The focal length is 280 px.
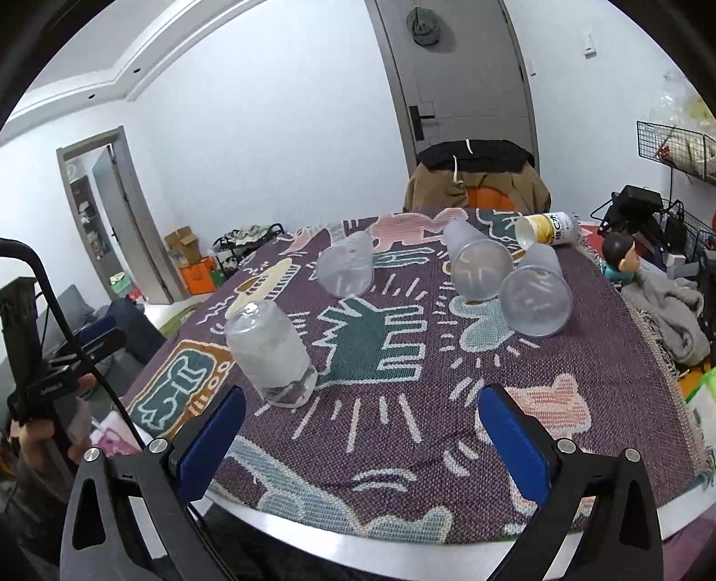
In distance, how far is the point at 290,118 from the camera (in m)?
1.67

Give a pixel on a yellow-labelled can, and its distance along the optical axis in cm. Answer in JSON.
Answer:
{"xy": [544, 228], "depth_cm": 40.2}

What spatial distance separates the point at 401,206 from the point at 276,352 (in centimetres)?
178.6

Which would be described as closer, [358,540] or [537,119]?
[358,540]

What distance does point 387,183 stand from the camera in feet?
5.93

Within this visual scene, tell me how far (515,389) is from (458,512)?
0.424ft

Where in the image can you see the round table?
[402, 549]

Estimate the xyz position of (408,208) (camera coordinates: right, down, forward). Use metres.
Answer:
(0.220, -0.364, 1.180)

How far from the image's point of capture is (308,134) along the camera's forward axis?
67.70 inches

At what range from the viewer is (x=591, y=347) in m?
0.22

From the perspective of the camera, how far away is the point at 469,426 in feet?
0.69

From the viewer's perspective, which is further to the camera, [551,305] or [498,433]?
[551,305]

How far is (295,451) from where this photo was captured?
0.748 ft

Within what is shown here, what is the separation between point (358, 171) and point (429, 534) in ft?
6.36

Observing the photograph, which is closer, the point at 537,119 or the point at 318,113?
the point at 537,119

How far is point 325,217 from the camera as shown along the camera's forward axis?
2048 millimetres

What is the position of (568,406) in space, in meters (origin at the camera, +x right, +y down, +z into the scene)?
(0.197, 0.105, 0.189)

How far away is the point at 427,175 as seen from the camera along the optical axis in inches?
42.21

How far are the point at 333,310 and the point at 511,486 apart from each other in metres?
0.34
